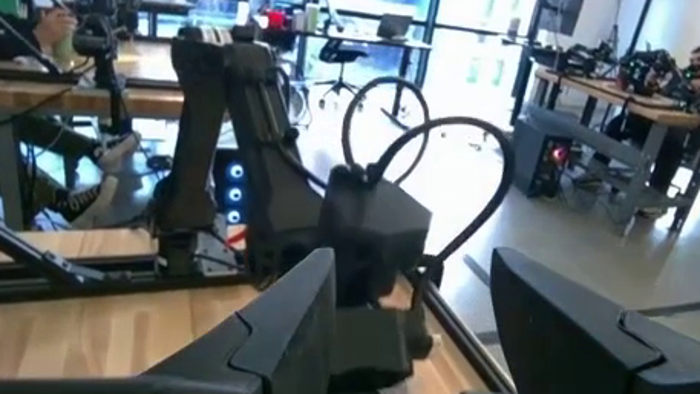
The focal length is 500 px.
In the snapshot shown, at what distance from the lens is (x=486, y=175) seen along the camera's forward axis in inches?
152.61

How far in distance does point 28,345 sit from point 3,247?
0.125 metres

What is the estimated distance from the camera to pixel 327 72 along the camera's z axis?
4570mm

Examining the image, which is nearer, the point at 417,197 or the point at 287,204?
the point at 287,204

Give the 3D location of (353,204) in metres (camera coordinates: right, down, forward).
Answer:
(0.002, 0.004, 0.292)

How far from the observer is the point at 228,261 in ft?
2.523

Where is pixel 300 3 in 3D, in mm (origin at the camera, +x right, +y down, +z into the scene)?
(-412, -1639, 4237)

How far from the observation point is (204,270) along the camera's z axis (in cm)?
74.9

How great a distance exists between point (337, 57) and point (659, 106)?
2632 millimetres

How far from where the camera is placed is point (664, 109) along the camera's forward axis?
2962 mm

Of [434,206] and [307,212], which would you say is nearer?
[307,212]

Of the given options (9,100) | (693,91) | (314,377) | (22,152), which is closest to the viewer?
(314,377)

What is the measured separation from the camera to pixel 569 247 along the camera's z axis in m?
2.934

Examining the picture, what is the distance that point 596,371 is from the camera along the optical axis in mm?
65

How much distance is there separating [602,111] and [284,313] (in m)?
4.312

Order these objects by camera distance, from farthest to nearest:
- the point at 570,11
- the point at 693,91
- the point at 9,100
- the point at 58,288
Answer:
the point at 570,11
the point at 693,91
the point at 9,100
the point at 58,288

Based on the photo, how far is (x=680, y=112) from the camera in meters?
2.933

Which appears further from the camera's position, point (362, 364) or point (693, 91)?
point (693, 91)

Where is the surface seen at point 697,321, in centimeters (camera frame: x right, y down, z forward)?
(173.7, 62.0, 239.2)

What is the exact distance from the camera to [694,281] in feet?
9.069

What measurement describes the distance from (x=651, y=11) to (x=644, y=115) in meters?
1.408

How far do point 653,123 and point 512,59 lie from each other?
2.364m

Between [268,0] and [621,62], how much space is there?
2925 millimetres
